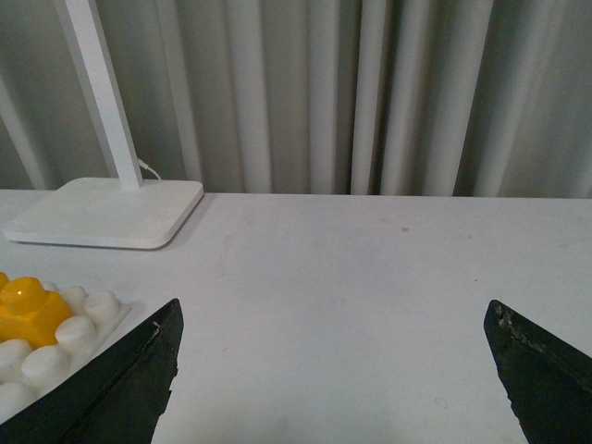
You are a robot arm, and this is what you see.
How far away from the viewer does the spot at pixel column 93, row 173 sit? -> Looks like 0.609 m.
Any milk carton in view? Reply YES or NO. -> NO
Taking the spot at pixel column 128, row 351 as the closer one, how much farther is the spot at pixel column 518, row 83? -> Looks like 0.379 m.
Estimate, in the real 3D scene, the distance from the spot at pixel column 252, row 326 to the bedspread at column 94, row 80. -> The camera can't see the bedspread from here.
